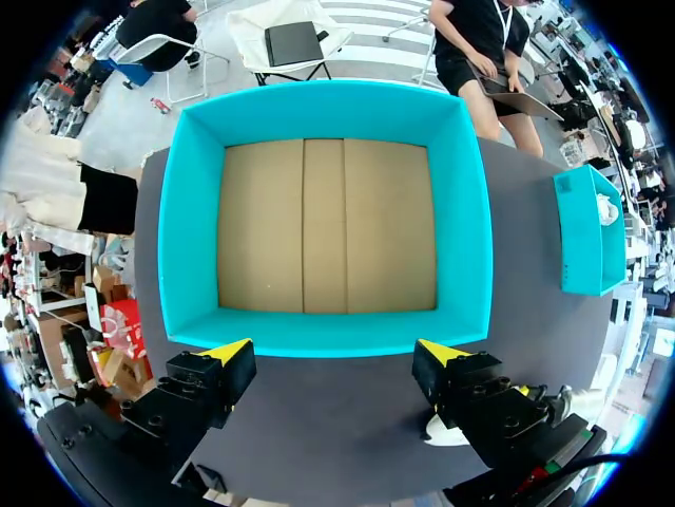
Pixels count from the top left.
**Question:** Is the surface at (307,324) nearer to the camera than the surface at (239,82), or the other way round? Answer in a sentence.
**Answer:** When the surface at (239,82) and the surface at (307,324) are compared by distance to the camera, the closer is the surface at (307,324).

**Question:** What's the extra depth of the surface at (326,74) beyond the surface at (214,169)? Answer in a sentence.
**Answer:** Behind the surface at (214,169), at a greater camera distance, sits the surface at (326,74), by 776 millimeters.

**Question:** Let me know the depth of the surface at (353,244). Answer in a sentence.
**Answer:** The range from the camera to the surface at (353,244) is 331 millimeters.

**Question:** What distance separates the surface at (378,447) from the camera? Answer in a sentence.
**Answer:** From the lens, the surface at (378,447) is about 341 millimeters away.

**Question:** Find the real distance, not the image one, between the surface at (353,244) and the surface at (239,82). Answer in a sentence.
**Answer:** The segment joining the surface at (353,244) and the surface at (239,82) has a length of 1610 millimeters.

